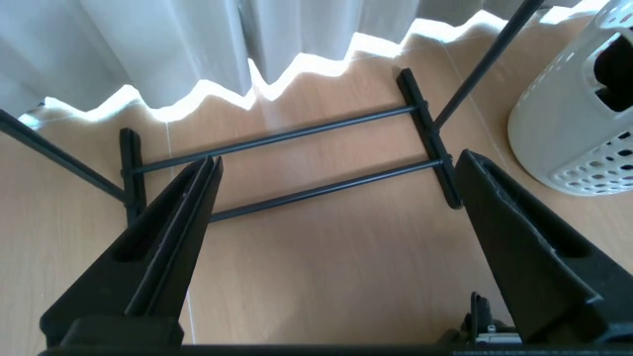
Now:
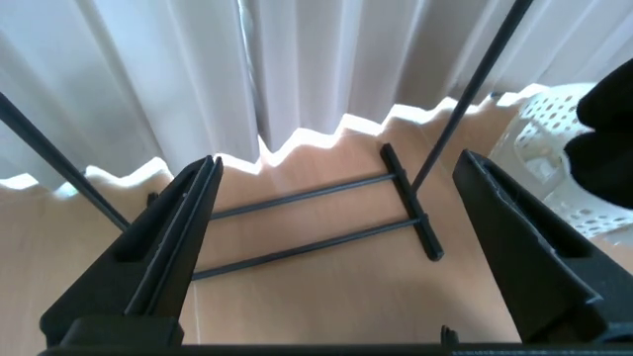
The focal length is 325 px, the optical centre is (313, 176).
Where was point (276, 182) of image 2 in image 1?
[273, 116]
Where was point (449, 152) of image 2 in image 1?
[479, 80]
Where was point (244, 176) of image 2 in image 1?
[235, 109]
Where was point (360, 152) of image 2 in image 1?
[373, 80]
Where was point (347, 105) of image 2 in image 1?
[359, 22]
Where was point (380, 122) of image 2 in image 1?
[398, 41]
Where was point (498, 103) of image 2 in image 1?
[543, 19]
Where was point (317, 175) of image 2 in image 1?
[322, 107]
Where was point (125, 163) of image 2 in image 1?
[90, 96]
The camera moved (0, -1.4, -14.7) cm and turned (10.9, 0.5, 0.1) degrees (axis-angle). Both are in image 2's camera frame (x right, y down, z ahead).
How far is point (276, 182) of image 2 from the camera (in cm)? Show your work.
Match in image 1: (273, 116)
Lens distortion: small
Without the rotation = (273, 116) rotated by (-10.9, -0.5, -0.1) degrees = (271, 179)
Shift in x = 271 − 276 = -5 px, too small to triangulate
Depth ≈ 101.9 cm
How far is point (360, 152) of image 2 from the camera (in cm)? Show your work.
Match in image 1: (373, 80)
Lens distortion: small
Without the rotation = (373, 80) rotated by (-10.9, -0.5, -0.1) degrees = (368, 144)
Shift in x = 368 − 360 = 8 px, too small to triangulate
Depth ≈ 109.5 cm
